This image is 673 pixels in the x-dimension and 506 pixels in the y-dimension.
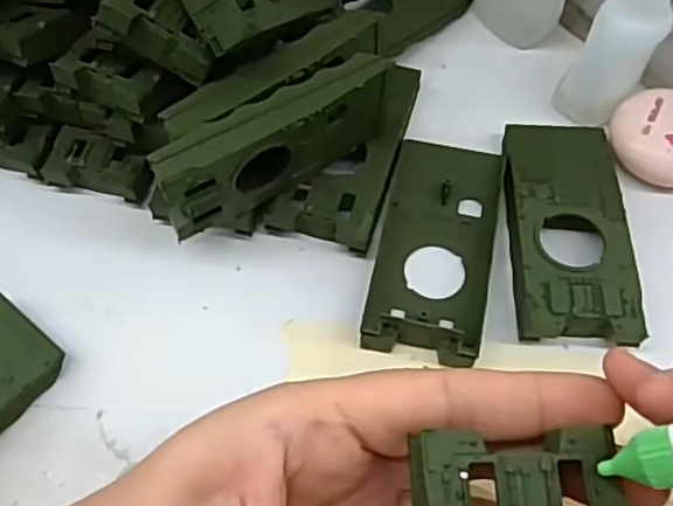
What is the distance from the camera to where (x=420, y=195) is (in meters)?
0.32

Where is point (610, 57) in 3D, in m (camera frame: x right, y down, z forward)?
(0.120, -0.086, 0.311)

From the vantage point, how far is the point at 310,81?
27.2 cm

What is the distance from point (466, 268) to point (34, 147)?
0.20 meters

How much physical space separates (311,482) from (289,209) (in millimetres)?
150

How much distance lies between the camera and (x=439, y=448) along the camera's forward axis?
0.531ft

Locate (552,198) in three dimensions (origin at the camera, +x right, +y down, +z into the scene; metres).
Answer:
(0.092, -0.024, 0.306)

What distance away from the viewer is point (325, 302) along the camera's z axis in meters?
0.30

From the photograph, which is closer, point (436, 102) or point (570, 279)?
point (570, 279)

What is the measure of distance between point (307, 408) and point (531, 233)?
16.0 centimetres

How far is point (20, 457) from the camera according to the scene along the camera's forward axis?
27.3 cm

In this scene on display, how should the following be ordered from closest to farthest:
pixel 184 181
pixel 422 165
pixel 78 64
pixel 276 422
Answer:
pixel 276 422 → pixel 184 181 → pixel 78 64 → pixel 422 165

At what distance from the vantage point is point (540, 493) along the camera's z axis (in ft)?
0.53

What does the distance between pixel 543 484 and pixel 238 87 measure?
0.594ft

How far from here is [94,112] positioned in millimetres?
299

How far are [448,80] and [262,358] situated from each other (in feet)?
0.56

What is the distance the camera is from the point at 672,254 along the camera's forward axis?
0.31 m

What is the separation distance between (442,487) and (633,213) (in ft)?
0.69

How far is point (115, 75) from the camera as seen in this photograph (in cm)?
28.2

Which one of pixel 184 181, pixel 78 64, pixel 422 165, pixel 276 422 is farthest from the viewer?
pixel 422 165

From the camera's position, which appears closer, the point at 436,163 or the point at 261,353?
the point at 261,353

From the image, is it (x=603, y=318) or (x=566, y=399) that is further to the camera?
(x=603, y=318)

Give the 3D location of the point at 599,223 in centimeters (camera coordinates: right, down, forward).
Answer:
(10.9, -1.3, 29.8)
